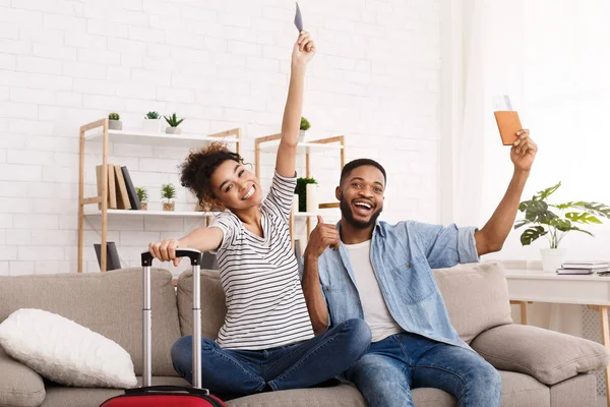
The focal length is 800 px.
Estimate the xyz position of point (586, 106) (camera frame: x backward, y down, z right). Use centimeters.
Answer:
(-473, -58, 167)

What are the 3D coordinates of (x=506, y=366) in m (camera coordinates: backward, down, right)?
(-2.95, 0.60, 0.74)

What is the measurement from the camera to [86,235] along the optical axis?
461 cm

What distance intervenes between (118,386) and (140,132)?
2197 millimetres

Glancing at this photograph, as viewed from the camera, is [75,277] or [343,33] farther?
[343,33]

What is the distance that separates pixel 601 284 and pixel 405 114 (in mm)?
2279

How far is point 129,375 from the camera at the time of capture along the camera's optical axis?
98.6 inches

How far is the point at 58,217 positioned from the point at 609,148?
3.18 metres

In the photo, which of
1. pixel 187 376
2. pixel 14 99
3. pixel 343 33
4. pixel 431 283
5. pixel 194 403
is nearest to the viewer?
pixel 194 403

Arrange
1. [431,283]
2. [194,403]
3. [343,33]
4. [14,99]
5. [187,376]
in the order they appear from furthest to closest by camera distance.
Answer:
[343,33] > [14,99] > [431,283] > [187,376] > [194,403]

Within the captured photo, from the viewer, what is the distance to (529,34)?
16.6 ft

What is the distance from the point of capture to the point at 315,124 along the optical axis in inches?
212

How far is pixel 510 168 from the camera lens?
205 inches

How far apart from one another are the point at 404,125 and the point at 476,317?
2.70m

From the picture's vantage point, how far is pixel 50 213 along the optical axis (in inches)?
177

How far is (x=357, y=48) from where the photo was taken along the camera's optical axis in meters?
5.56

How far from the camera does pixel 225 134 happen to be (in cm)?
473

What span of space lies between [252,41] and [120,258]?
1.63 meters

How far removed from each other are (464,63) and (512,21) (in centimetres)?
59

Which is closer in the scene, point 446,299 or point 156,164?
point 446,299

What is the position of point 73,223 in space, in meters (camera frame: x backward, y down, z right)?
(-4.58, 0.11, -1.33)

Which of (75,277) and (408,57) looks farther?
(408,57)

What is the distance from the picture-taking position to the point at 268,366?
8.20ft
